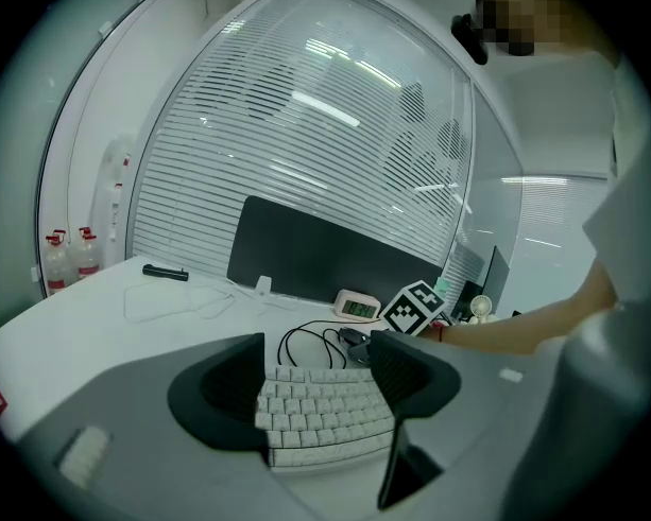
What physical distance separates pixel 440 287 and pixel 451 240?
24.0 cm

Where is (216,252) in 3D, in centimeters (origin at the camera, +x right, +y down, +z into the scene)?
(-31.4, -2.4, 40.9)

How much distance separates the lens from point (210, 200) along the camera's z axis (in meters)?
0.373

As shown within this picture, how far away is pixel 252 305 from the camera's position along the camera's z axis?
14.53 inches

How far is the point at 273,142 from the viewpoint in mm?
386

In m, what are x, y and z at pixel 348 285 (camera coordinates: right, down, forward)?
(0.075, 0.082, 0.506)

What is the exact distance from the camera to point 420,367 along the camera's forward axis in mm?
52

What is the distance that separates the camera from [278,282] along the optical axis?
439 millimetres

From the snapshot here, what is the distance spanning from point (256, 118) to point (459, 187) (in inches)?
37.05

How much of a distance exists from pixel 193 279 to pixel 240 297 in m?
0.143

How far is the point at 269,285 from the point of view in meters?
0.425

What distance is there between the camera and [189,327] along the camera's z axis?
0.221 metres

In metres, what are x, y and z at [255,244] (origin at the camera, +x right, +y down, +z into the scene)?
(-0.181, -0.041, 0.393)

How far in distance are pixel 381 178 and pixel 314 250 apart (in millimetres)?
354

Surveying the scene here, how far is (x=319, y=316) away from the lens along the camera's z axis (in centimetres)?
43.0

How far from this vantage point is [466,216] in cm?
68.7

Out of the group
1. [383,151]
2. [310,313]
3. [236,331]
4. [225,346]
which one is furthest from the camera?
[383,151]

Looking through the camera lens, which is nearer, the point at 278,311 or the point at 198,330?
the point at 198,330

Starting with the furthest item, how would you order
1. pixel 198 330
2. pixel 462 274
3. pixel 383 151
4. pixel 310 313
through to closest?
pixel 462 274 → pixel 383 151 → pixel 310 313 → pixel 198 330

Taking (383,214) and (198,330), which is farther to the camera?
(383,214)

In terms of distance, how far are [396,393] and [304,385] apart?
167 mm

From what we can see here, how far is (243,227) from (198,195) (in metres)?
0.178

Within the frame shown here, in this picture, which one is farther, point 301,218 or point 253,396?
point 301,218
